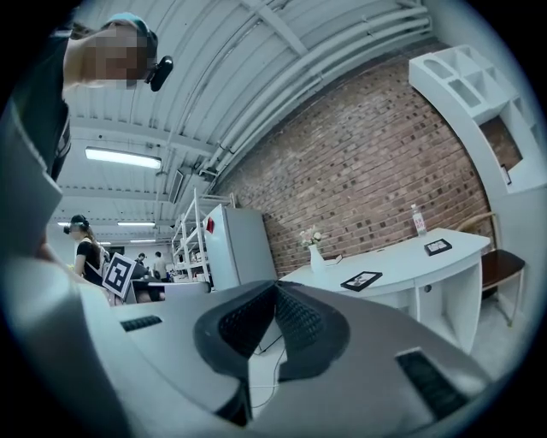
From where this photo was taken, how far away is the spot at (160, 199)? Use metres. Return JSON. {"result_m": 2.72}
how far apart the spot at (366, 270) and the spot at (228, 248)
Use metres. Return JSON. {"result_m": 1.06}
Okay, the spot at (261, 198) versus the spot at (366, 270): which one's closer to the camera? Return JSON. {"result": "spot at (366, 270)"}
